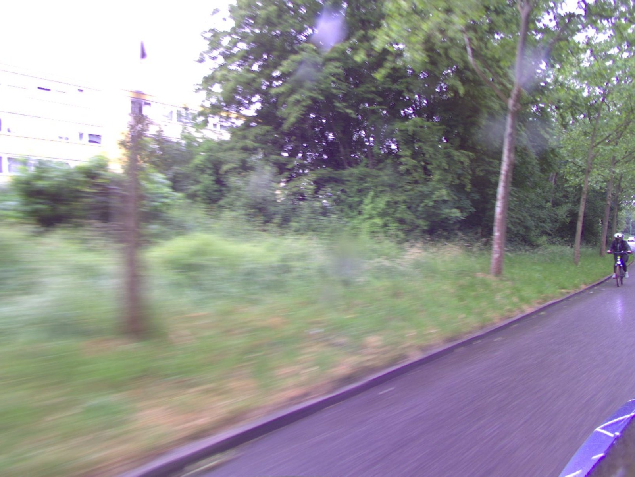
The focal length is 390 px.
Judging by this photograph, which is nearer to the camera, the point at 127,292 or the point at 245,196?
the point at 127,292

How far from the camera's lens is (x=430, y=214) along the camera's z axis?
15760 mm

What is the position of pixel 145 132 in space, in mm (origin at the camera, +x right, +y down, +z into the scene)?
(-1917, -1130, 4265)

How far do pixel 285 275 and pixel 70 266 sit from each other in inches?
161

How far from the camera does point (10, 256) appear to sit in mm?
6111

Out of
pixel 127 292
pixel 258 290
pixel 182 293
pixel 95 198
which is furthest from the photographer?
pixel 95 198

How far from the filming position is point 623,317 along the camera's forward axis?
312 inches

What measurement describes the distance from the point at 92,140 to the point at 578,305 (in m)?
35.6

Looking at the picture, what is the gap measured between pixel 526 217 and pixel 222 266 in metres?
19.3

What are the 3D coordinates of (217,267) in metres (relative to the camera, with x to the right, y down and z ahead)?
(-2.00, 0.56, 7.76)

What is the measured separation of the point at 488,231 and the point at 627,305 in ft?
41.3

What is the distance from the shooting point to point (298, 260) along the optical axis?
29.7 ft

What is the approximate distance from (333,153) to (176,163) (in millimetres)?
8875

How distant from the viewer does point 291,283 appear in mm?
7745

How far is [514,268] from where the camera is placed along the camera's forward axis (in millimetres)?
14299

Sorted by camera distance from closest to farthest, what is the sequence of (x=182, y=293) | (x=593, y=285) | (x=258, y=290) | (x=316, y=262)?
(x=182, y=293)
(x=258, y=290)
(x=316, y=262)
(x=593, y=285)

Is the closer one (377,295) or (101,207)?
(377,295)

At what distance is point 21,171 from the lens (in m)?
11.3

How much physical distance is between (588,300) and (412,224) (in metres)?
7.30

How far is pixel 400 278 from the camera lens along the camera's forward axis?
974cm

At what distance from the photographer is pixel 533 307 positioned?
8.40 m

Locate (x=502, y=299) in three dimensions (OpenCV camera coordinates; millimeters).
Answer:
(3846, 1225, 8515)

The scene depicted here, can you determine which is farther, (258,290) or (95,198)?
(95,198)
